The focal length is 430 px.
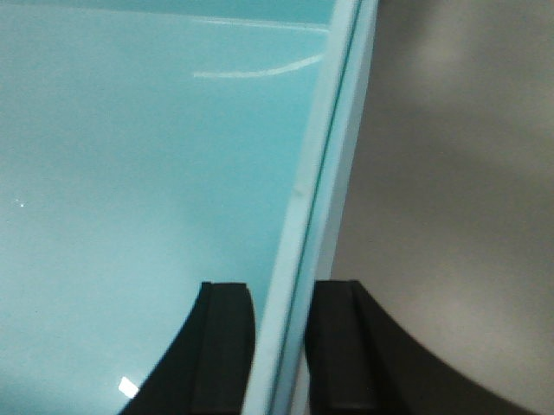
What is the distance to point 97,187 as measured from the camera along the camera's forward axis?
0.20 m

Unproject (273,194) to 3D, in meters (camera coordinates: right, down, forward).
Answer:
(-0.002, 0.000, 0.191)

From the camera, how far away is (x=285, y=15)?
204 mm

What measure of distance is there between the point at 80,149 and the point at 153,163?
0.04m

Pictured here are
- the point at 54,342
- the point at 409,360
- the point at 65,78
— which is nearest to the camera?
the point at 409,360

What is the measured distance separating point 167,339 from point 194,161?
0.08 meters

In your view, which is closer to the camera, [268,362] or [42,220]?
[268,362]

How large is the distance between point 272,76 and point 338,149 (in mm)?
104

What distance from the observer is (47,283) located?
0.19 meters

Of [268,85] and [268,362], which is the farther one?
[268,85]

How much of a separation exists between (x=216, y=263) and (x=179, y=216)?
28 mm

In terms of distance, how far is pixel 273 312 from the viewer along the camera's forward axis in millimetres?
96

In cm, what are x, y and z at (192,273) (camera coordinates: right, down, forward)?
(-3.6, 3.4, 18.0)

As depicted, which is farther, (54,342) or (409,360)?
(54,342)

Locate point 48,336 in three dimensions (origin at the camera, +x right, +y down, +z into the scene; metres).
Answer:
(-0.098, 0.062, 0.185)

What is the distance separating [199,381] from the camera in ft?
0.25

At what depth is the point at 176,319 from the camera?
0.17 m

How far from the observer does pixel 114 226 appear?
196 mm

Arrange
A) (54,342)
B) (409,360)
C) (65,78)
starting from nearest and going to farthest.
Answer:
(409,360)
(54,342)
(65,78)

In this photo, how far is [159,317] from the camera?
0.576 feet

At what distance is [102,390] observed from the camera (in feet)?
0.57

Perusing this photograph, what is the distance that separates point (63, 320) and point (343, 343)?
14.4 cm

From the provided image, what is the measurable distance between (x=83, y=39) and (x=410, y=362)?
0.734 feet
